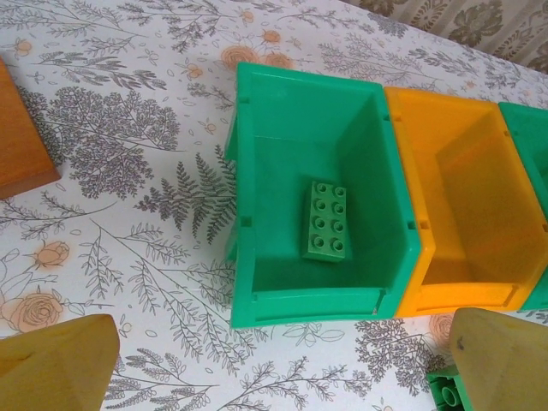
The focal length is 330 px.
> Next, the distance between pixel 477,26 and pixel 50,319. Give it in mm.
About 590 millimeters.
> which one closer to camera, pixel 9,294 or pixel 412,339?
Pixel 9,294.
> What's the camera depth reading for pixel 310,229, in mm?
About 268 millimeters.
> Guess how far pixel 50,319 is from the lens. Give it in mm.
About 217 millimeters.
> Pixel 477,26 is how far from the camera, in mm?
About 460 millimeters.
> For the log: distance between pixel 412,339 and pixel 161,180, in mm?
About 247 millimeters.
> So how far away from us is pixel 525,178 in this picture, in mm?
About 275 millimeters.
